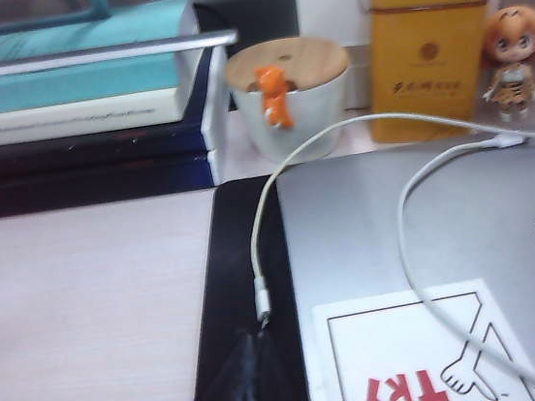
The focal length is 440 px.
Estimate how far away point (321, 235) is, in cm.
27.5
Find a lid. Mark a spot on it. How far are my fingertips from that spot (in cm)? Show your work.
Where the fingertips would meet: pixel (257, 338), depth ≈ 9.6 cm
Lid: pixel (310, 61), depth ≈ 36.6 cm
Forward = object depth - fingertip depth = 36.6 - 9.6 = 27.0 cm
Right of the fingertips ≈ 1.9 cm
Down from the fingertips ≈ -12.5 cm
Distance = √(forward² + right² + down²) = √(27.0² + 1.9² + (-12.5)²) = 29.8 cm
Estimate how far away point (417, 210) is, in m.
0.293
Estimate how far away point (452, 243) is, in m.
0.267
